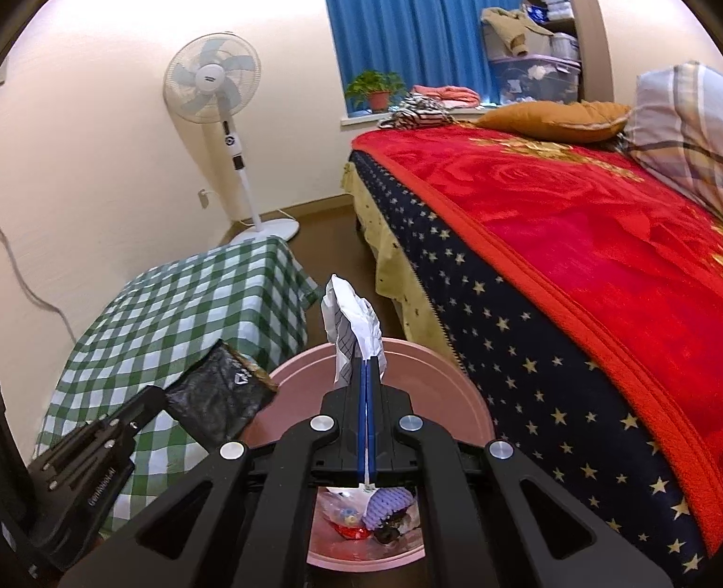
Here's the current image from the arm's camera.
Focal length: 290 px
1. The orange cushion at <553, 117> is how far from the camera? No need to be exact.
48 centimetres
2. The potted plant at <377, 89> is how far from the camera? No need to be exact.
142 centimetres
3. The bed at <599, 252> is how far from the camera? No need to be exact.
16 centimetres
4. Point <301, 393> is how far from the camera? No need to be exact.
33 centimetres
